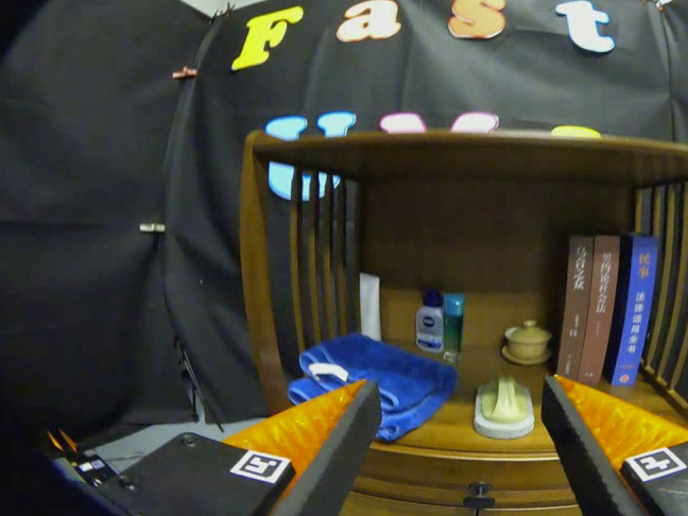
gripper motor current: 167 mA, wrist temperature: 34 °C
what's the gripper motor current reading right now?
167 mA

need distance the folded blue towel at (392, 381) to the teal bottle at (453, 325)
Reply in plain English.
Estimated: 20 cm.

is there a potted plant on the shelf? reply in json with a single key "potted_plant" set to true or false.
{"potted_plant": false}

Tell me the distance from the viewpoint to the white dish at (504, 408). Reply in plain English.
Close to 34 cm.

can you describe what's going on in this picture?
a gripper with orange and black fingers is facing a wooden shelf unit that holds a folded blue cloth, some toiletries, a little lidded pot, a pale green and cream item on a white base, and a few upright books. behind it hangs black fabric decorated with colourful cut-out letters.

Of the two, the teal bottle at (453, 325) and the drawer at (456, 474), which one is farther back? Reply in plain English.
The teal bottle sits farther back.

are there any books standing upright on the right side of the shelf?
yes, there are

